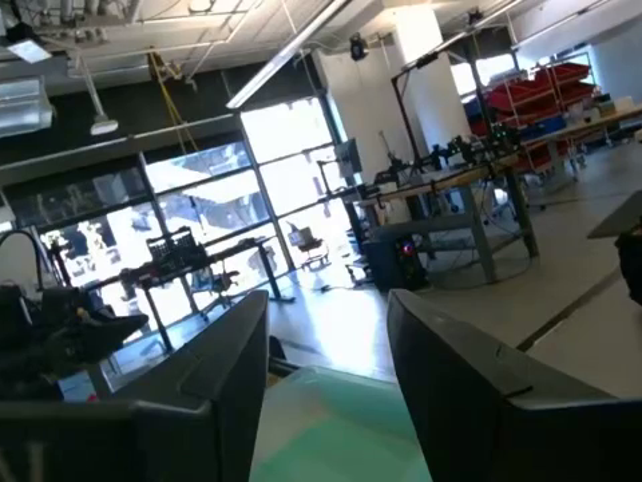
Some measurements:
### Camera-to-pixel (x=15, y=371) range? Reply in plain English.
Seen from the camera, pixel (x=15, y=371) lies at a depth of 0.52 meters.

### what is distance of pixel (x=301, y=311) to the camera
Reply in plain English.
The range from the camera to pixel (x=301, y=311) is 3.85 meters.

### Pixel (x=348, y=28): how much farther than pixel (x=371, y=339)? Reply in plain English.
From the camera, pixel (x=348, y=28) is more distant than pixel (x=371, y=339) by 1.50 meters.

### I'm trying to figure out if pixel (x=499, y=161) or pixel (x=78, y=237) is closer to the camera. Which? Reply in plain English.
Comparing pixel (x=499, y=161) with pixel (x=78, y=237), the nearer to the camera is pixel (x=499, y=161).

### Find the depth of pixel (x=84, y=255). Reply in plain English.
The photo places pixel (x=84, y=255) at a depth of 4.06 meters.

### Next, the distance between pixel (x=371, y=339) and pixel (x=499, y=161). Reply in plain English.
Between pixel (x=371, y=339) and pixel (x=499, y=161), the distance is 1.53 meters.

